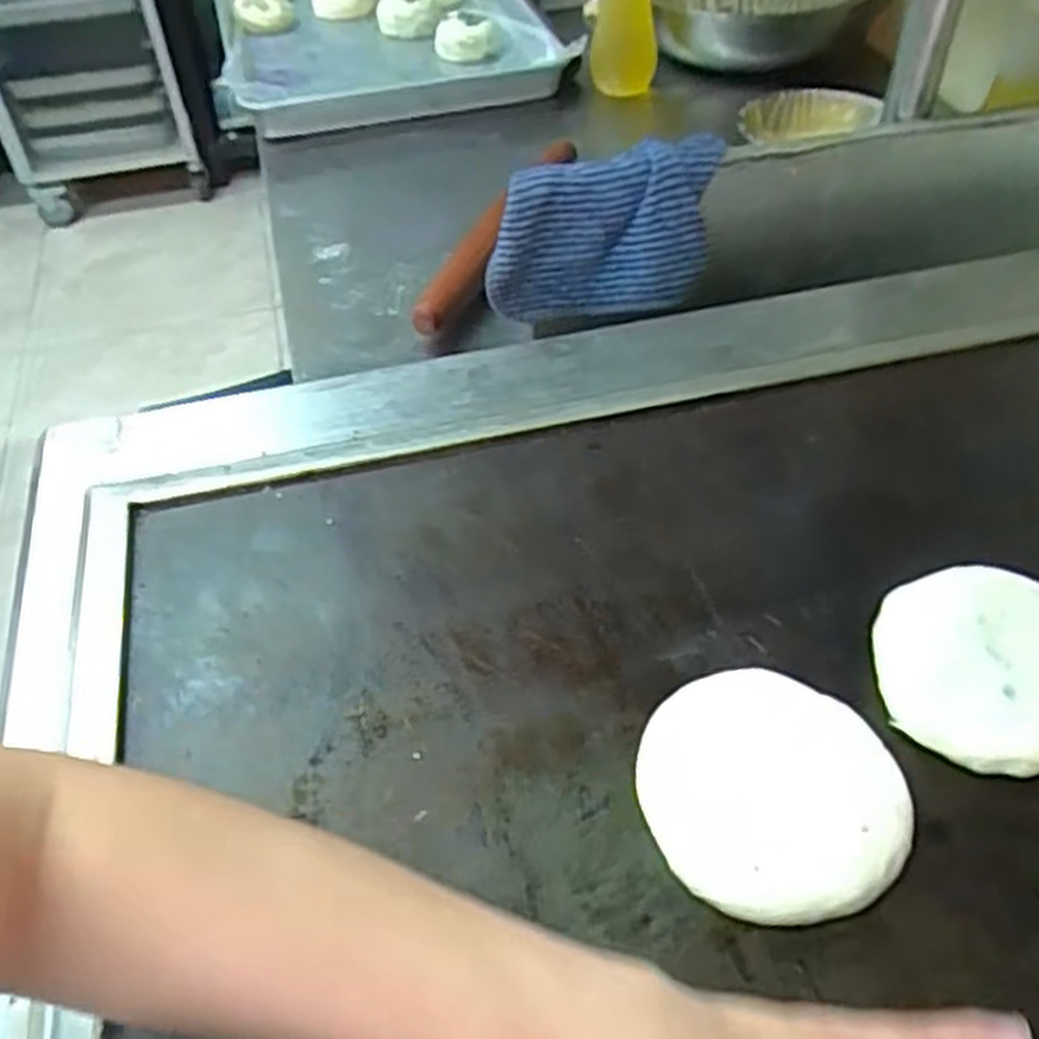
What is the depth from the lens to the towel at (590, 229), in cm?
73.7
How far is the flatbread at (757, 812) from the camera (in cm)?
43.4
